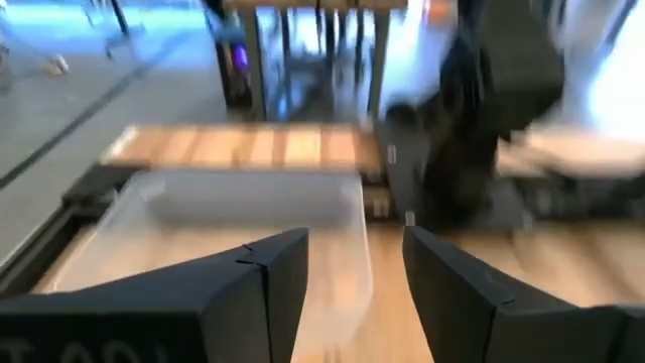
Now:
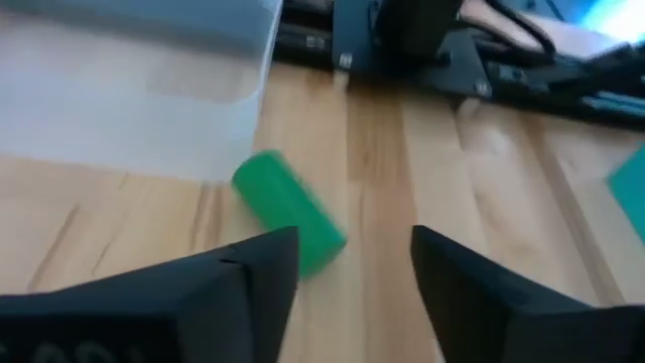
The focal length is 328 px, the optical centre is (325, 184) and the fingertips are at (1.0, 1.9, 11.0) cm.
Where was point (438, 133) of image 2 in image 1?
[502, 265]
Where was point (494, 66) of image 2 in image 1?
[533, 194]
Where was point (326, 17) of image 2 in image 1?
[381, 183]
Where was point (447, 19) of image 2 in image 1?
[485, 174]
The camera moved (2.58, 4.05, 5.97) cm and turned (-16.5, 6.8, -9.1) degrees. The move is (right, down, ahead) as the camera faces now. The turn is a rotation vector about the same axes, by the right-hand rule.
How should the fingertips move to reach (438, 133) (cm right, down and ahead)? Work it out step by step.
Match in image 1: (502, 265)
Lens distortion: small
Corrected for the turn = (502, 265) rotated by (16.5, -6.8, 9.1) degrees = (443, 189)
Parallax in y = 189 - 133 = 56 px
Pixels from centre = 189 - 184 = 5 px
Depth = (focal length * move down - pixels from centre * move ahead) / parallax = (328 * 4.05 - 5 * 5.97) / 56 = (1328.4 - 29.85) / 56 = 1298.55 / 56 = 23.2 cm
Right of the camera = (x - centre x) * depth / focal length = (438 - 325) * 23.2 / 328 = 8.0 cm
Down from the camera = (y - centre y) * depth / focal length = (133 - 184) * 23.2 / 328 = -3.6 cm
From the fingertips = (right, down, depth) - fingertips = (8.0, -3.6, 23.2) - (1.0, 1.9, 11.0) = (7.0, -5.5, 12.2) cm
Between the fingers? no
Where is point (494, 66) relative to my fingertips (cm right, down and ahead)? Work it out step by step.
Match in image 1: (533, 194)
Lens distortion: small
Corrected for the turn = (533, 194) rotated by (16.5, -6.8, 9.1) degrees = (489, 129)
Parallax in y = 129 - 66 = 63 px
Pixels from centre = 129 - 184 = -55 px
Depth = (focal length * move down - pixels from centre * move ahead) / parallax = (328 * 4.05 - (-55) * 5.97) / 63 = (1328.4 - (-328.35)) / 63 = 1656.75 / 63 = 26.3 cm
Right of the camera: about 13.7 cm
Down from the camera: about -9.6 cm
From the fingertips = (right, down, depth) - fingertips = (13.7, -9.6, 26.3) - (1.0, 1.9, 11.0) = (12.7, -11.5, 15.3) cm
Between the fingers? no
